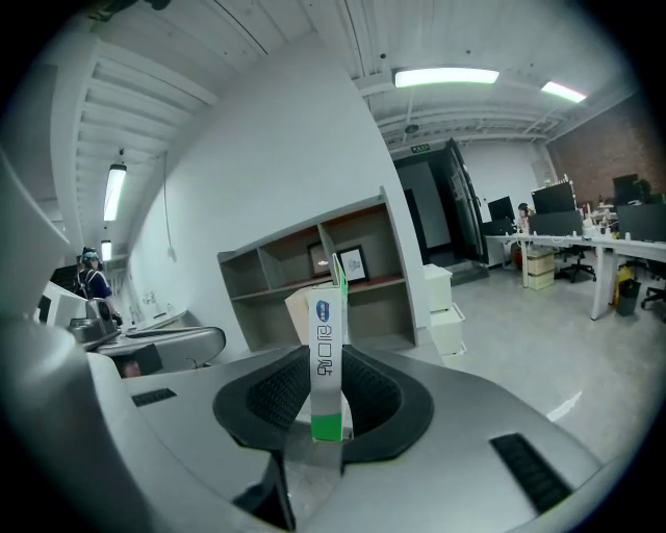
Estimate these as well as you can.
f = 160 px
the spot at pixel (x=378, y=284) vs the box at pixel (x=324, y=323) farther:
the spot at pixel (x=378, y=284)
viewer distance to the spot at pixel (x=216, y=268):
95 centimeters
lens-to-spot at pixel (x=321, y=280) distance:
62 centimeters
